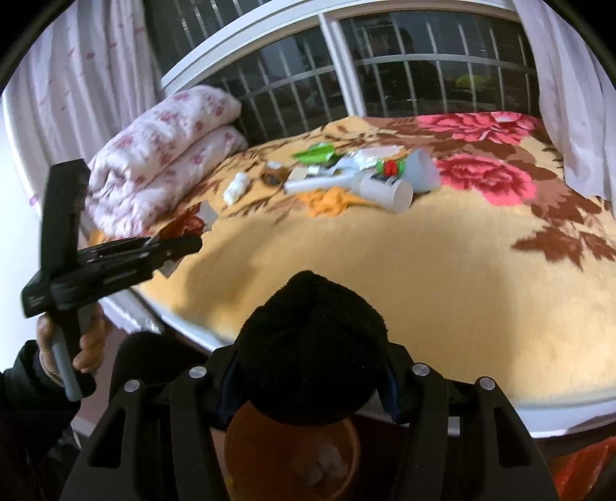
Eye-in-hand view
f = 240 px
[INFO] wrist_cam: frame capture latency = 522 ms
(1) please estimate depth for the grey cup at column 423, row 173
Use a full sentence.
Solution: The grey cup at column 423, row 173 lies at roughly 280 mm from the camera.
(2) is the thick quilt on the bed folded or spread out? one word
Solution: Folded
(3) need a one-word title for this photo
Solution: Bedroom
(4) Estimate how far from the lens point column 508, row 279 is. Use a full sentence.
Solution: The distance from the camera to point column 508, row 279 is 145 mm.
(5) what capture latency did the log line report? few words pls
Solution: 522 ms
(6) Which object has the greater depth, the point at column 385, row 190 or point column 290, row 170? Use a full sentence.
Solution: Between the point at column 385, row 190 and point column 290, row 170, the object deeper in the scene is point column 290, row 170.
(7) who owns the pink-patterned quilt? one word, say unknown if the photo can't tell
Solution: Unknown
